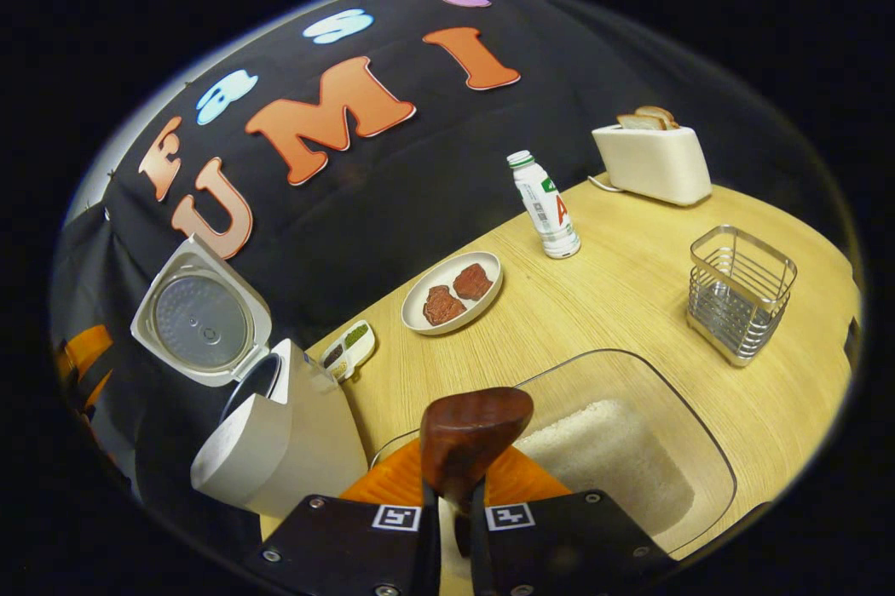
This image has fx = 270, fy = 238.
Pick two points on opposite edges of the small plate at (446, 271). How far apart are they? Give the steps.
Actual size ≈ 20.9 cm
Edge pixels: (404, 323), (500, 265)
Size in pixels = √((500 − 404)² + (323 − 265)²) = 112 px
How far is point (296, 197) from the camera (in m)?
0.551
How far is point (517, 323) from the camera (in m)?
0.374
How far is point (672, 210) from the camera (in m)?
0.337
